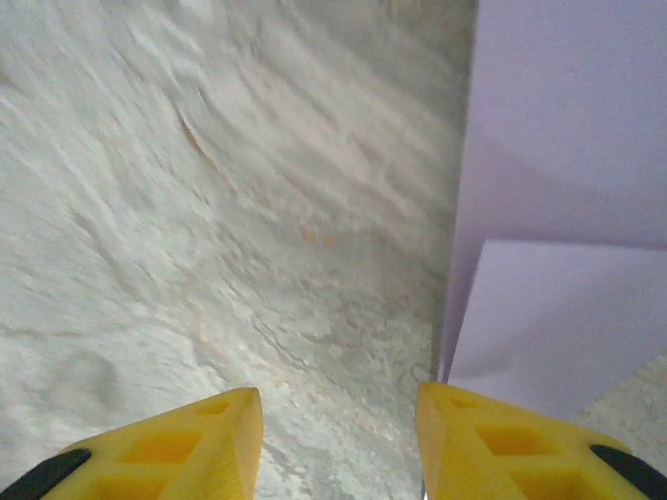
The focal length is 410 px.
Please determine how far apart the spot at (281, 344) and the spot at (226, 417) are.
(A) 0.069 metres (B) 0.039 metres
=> A
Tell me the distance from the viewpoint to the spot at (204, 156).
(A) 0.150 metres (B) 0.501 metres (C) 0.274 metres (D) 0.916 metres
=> A
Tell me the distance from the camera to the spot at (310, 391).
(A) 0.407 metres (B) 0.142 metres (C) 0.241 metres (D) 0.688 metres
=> B
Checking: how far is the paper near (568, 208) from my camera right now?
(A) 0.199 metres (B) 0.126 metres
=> B
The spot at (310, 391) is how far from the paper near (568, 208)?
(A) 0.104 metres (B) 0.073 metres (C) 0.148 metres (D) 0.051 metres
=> A
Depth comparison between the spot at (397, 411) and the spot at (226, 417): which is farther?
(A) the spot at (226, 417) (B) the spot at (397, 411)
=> B
